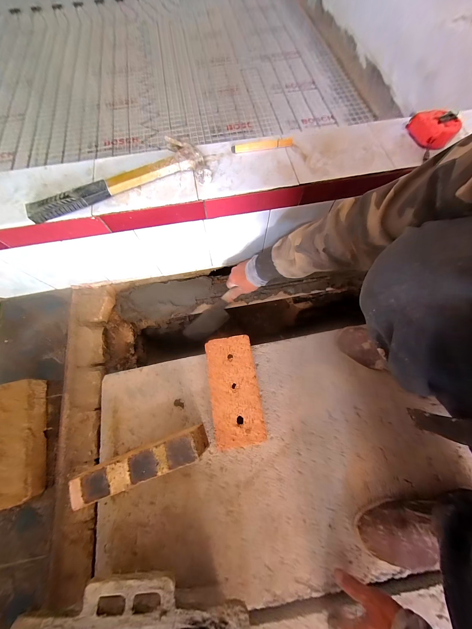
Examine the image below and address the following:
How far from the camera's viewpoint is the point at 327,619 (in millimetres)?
393

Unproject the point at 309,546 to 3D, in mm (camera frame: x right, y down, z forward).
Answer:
(148, 471, 434)

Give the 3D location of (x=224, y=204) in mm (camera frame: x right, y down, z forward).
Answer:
(-24, -225, 440)

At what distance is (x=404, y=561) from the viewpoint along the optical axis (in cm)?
40.1

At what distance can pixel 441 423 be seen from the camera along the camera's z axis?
0.288 meters

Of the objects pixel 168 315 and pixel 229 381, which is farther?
pixel 168 315

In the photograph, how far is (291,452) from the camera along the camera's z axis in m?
0.486

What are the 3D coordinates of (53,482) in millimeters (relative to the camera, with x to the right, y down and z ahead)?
(-403, 372, 474)

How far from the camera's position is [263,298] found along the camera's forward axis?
2.276ft

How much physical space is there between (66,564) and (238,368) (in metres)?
0.520

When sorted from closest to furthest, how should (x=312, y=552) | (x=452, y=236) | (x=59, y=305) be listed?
(x=452, y=236)
(x=312, y=552)
(x=59, y=305)

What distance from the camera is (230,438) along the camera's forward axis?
1.480 feet

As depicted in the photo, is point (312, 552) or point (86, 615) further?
point (312, 552)

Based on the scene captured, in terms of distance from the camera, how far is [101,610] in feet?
1.039

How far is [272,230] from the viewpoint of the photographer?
1.774 feet

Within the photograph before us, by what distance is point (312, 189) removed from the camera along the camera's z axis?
1.465 ft

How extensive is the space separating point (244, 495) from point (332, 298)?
638 mm

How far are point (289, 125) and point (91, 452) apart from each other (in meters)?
2.770

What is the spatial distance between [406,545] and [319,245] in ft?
1.912

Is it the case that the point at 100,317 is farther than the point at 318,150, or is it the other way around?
the point at 100,317

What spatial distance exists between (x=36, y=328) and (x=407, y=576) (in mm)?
1004

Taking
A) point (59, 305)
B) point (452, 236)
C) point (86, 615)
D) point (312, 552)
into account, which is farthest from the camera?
point (59, 305)

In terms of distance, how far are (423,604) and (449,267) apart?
64.5cm
